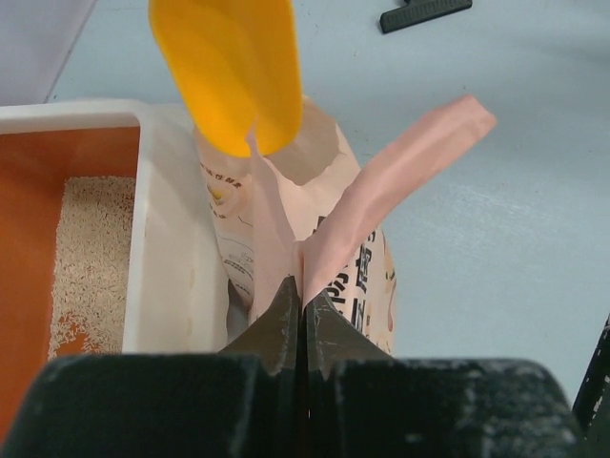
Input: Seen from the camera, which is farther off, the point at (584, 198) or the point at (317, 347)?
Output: That would be the point at (584, 198).
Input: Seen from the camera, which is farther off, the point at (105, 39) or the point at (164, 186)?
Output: That would be the point at (105, 39).
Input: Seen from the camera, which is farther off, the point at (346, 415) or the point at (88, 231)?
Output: That would be the point at (88, 231).
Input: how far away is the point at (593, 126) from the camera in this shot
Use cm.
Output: Maybe 37.8 cm.
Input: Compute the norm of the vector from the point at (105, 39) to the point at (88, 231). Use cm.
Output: Around 26.0 cm, point to point.
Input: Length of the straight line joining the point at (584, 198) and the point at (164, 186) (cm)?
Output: Straight line: 39.7 cm.
